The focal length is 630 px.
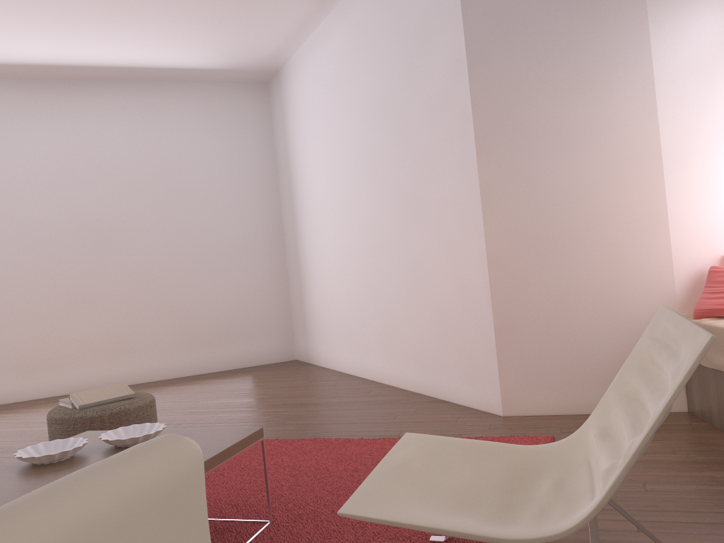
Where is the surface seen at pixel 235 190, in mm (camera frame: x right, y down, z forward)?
(-1441, -919, 7118)

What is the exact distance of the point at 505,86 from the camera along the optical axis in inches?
146

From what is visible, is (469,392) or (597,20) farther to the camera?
(469,392)

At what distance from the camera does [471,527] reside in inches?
57.4

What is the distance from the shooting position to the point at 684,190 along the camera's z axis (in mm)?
3445

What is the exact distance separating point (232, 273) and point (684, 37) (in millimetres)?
5037

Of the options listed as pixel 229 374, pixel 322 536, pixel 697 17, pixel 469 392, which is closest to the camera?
pixel 322 536

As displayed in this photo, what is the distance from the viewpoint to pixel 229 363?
7026 mm

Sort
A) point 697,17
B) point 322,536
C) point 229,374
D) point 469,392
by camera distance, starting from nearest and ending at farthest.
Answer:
point 322,536 → point 697,17 → point 469,392 → point 229,374

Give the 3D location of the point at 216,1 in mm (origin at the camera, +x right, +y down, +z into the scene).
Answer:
(-1172, -2182, 5059)

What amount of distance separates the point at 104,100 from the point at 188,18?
72.6 inches

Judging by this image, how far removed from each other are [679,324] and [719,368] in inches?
67.1

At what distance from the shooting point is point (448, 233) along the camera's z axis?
13.5ft

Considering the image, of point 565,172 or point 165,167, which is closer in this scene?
point 565,172

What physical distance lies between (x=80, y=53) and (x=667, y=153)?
5.12 meters

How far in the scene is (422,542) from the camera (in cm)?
213

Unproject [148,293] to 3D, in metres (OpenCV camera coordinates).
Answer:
(-2.30, 0.23, 6.74)

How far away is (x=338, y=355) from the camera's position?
611 cm

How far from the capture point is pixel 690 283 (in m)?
3.45

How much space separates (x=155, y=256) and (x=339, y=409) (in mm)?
3348

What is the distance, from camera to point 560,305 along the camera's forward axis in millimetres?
3647

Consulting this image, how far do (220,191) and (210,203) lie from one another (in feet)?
0.60
